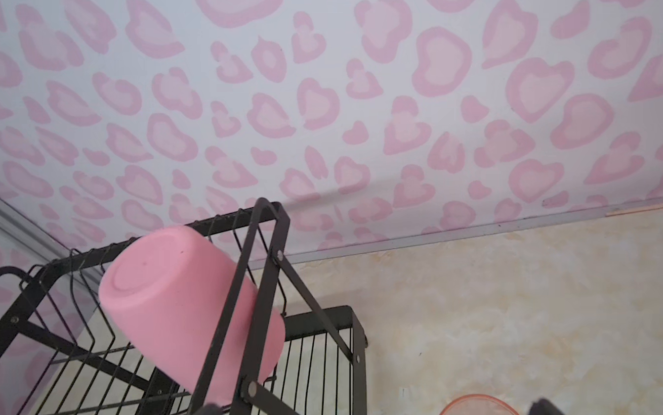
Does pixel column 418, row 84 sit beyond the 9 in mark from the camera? Yes
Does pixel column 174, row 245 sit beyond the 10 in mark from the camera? No
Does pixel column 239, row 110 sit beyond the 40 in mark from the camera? No
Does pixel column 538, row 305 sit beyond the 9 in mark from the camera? Yes
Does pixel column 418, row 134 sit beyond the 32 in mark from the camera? No
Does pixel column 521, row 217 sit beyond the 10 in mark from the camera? Yes
